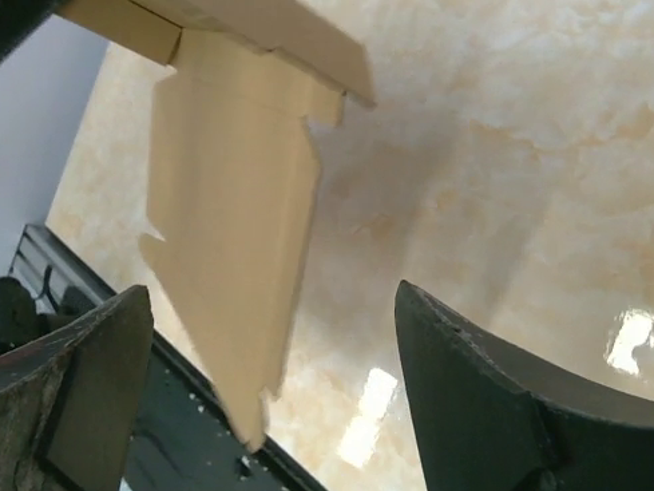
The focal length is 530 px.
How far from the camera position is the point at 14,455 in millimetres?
70

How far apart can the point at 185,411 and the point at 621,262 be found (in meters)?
0.36

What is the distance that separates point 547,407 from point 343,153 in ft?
1.13

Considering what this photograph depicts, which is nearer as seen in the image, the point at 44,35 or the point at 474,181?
the point at 474,181

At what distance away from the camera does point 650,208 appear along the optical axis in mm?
272

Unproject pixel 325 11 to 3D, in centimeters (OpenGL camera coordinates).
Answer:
(-0.1, 20.2, -44.4)

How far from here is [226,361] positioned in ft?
0.88

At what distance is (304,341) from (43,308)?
1.470 ft

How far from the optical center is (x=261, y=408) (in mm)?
232

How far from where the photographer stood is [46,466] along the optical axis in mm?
80

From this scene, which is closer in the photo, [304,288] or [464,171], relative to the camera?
[464,171]

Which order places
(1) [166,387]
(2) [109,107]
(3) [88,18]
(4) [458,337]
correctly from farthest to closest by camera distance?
(2) [109,107]
(1) [166,387]
(3) [88,18]
(4) [458,337]

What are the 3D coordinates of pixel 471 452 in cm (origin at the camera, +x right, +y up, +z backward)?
(2.5, -3.7, -9.6)

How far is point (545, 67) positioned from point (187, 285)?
0.843 feet

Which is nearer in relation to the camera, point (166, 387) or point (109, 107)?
point (166, 387)

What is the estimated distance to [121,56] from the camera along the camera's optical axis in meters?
0.68

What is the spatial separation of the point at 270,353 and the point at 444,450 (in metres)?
0.12

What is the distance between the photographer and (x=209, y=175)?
298 millimetres

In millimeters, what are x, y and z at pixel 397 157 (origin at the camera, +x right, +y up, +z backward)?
(49, 62, -371)

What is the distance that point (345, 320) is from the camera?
37.4 cm

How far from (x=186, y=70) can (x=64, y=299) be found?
1.376 feet

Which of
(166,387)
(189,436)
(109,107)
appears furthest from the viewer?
(109,107)

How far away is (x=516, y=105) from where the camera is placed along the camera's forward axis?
0.32m
